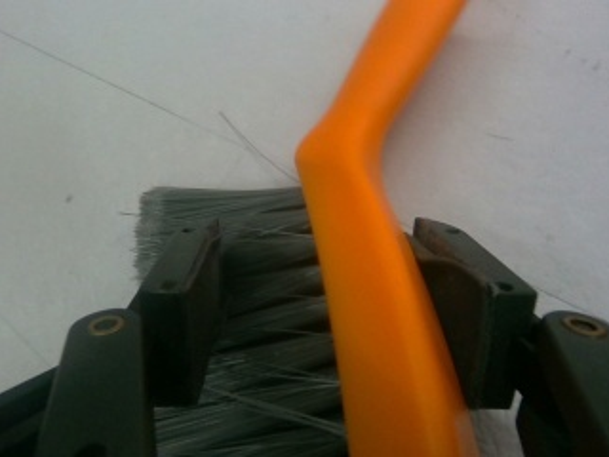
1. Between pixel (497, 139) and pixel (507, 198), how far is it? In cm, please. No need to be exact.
2
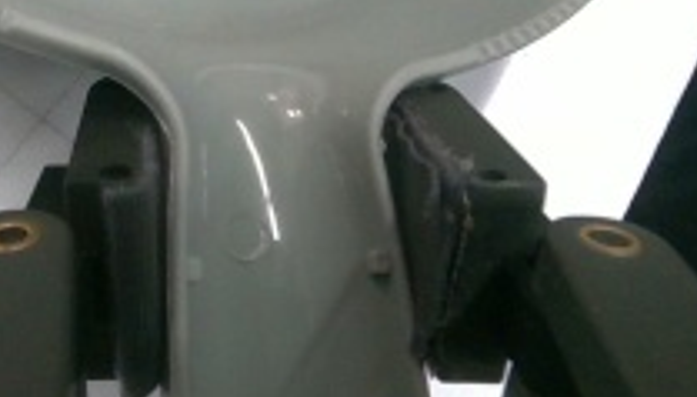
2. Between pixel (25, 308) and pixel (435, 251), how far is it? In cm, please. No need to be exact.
5
